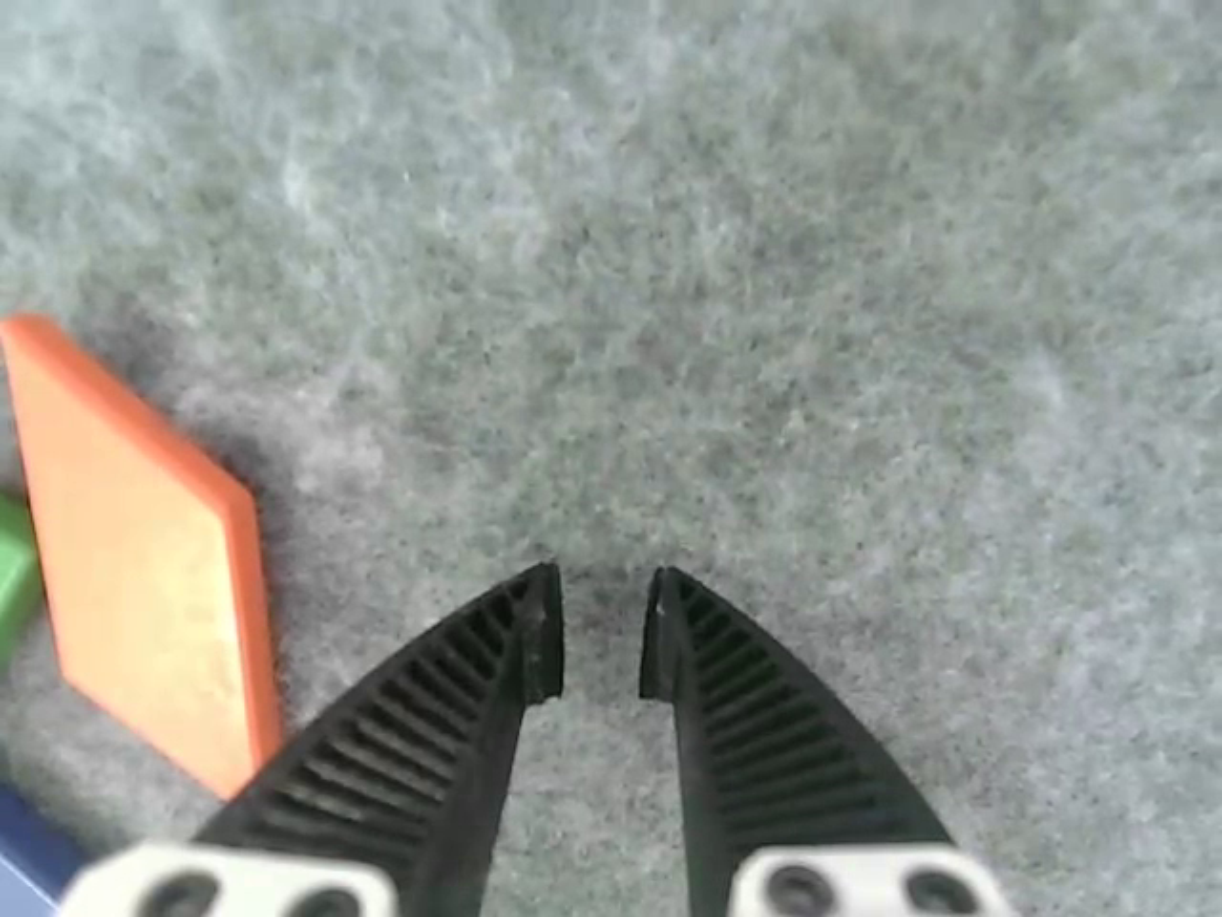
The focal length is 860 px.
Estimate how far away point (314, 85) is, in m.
0.108
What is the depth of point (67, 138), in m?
0.109
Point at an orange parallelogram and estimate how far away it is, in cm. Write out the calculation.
Pixel: (144, 554)
Edges: (42, 571), (258, 534)
Span in pixels = √((258 − 42)² + (571 − 534)²) = 219 px
Real span ≈ 2.7 cm
Distance from the camera = focal length × real span / span in pixels = 860 × 2.7 / 219 = 10.6 cm
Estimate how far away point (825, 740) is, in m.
0.090
